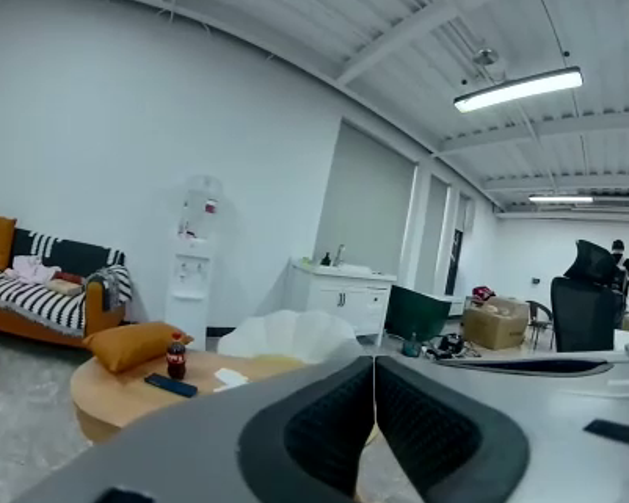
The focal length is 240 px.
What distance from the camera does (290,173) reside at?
2224mm

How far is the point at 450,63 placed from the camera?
1.552 meters

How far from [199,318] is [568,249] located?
5509 mm

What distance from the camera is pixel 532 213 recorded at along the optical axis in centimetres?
324.3

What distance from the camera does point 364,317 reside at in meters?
2.229

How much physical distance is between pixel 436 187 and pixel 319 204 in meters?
2.311

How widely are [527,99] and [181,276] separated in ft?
11.448

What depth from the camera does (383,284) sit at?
7.562 feet

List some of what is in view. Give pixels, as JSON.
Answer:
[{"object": "table", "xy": [119, 389]}]

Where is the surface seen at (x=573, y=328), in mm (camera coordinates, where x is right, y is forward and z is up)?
(931, 528, -307)

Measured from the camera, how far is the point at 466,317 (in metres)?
2.794

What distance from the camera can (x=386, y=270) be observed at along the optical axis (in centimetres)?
307.8

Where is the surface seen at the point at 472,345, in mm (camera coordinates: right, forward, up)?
(1952, 2457, -1243)

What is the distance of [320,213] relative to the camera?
2417 millimetres

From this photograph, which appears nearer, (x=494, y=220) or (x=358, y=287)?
(x=358, y=287)

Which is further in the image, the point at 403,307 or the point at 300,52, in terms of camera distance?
the point at 403,307

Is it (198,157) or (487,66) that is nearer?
(487,66)

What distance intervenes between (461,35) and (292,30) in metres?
1.478
